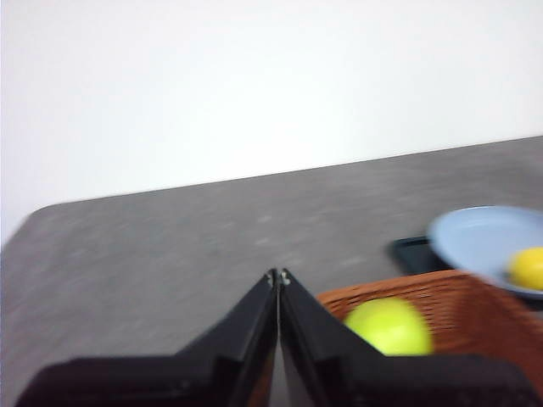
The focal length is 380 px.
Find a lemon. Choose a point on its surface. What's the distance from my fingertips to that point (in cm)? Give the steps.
Where the fingertips would meet: at (277, 281), depth ≈ 13.3 cm
Lemon: at (529, 266), depth ≈ 43.6 cm
Ahead = object depth − fingertip depth = 43.6 − 13.3 = 30.3 cm
Right of the fingertips ≈ 28.4 cm
Down from the fingertips ≈ 4.4 cm
Straight-line distance = √(ahead² + right² + down²) = √(30.3² + 28.4² + 4.4²) = 41.8 cm
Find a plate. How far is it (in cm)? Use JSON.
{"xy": [475, 237], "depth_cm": 56.6}
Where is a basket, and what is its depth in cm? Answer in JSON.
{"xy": [449, 313], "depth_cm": 41.0}
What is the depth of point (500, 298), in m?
0.373
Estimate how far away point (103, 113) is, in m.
0.712
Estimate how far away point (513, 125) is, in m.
0.927
